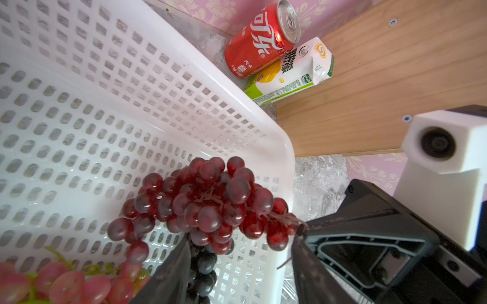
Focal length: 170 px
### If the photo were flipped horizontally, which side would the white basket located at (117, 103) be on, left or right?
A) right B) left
A

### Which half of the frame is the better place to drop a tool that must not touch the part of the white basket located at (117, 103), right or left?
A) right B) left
A

